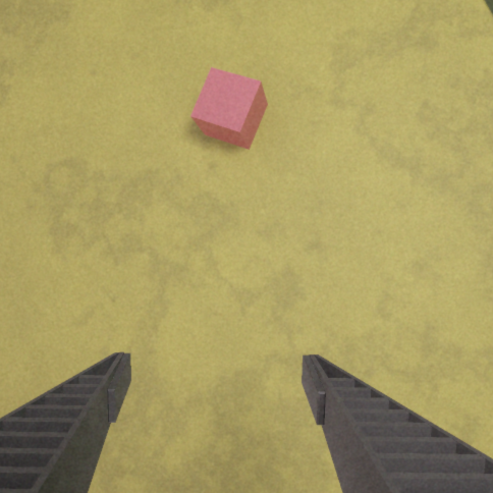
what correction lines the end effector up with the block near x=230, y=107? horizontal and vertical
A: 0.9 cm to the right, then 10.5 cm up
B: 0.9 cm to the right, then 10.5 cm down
A
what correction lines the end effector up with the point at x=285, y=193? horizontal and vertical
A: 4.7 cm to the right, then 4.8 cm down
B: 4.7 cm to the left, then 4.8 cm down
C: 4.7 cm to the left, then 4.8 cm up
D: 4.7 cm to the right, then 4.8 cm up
D
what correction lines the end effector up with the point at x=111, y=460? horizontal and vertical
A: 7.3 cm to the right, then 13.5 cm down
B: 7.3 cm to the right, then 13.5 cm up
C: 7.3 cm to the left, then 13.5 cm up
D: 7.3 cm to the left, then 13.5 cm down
D
